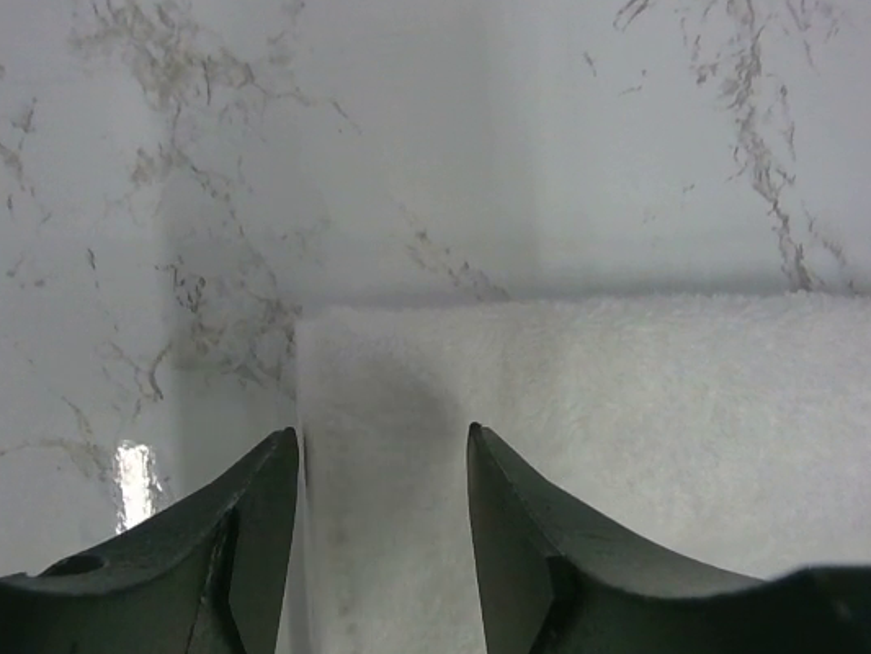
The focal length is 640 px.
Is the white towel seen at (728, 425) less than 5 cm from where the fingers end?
no
